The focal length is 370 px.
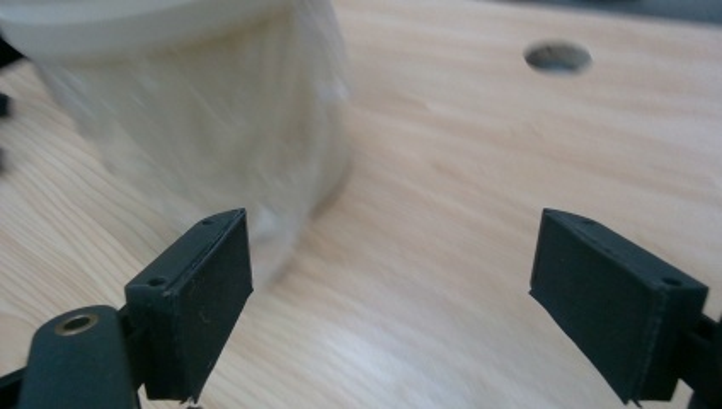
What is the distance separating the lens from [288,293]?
200mm

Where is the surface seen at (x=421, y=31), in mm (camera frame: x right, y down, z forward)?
(60, -169, 361)

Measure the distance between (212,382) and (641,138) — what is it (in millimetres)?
285

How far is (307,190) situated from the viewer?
19.4cm

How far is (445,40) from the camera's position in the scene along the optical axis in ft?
1.132

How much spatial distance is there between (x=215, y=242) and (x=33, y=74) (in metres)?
0.514

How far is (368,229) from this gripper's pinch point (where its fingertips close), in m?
0.107

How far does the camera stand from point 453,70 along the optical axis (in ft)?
1.019

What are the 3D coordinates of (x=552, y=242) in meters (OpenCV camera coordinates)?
(0.046, 0.009, 0.089)

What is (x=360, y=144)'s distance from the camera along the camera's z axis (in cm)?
26.8

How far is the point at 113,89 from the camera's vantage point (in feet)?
0.439

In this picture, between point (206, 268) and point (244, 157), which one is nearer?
point (206, 268)

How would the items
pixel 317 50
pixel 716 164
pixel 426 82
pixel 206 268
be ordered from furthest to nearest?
pixel 426 82 > pixel 716 164 > pixel 317 50 > pixel 206 268

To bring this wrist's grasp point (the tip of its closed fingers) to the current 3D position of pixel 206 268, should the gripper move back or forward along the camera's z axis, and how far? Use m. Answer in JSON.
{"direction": "back", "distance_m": 0.039}

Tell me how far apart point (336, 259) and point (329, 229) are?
0.072 feet

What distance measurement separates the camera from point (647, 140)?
232mm

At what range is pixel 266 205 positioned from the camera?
0.180m

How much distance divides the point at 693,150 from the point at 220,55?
0.267 metres

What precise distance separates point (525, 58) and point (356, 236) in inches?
8.57

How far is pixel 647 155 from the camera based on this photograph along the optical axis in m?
0.224

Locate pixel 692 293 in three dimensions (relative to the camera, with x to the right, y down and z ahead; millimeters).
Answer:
(56, 15, 63)

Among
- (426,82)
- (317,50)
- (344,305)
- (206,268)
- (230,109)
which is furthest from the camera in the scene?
(426,82)

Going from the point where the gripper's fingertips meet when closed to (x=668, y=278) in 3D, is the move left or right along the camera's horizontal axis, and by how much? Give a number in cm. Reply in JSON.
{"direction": "right", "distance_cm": 4.6}

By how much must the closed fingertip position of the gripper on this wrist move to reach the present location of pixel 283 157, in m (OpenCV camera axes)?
(-0.045, -0.028, 0.061)

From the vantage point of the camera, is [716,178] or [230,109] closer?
[230,109]

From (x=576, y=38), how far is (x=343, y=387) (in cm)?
33.2

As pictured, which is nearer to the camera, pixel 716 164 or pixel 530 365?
pixel 530 365
